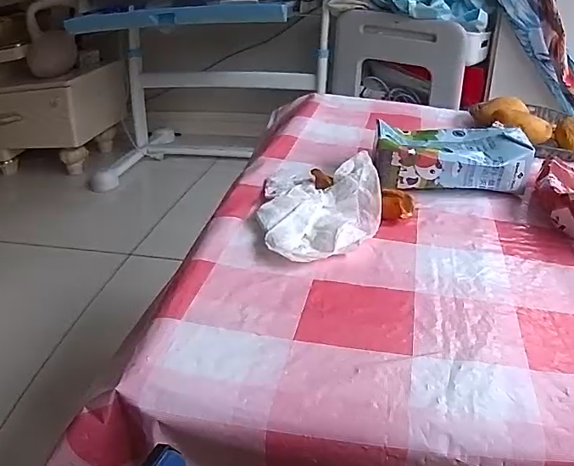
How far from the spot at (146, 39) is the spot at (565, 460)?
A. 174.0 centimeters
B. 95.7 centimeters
A.
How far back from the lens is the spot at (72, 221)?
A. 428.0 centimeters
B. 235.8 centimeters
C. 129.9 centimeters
C.
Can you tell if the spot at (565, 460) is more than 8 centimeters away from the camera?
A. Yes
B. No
A.
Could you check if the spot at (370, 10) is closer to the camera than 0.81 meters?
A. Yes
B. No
B.
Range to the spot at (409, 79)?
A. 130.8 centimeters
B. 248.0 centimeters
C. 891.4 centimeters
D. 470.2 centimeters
A.
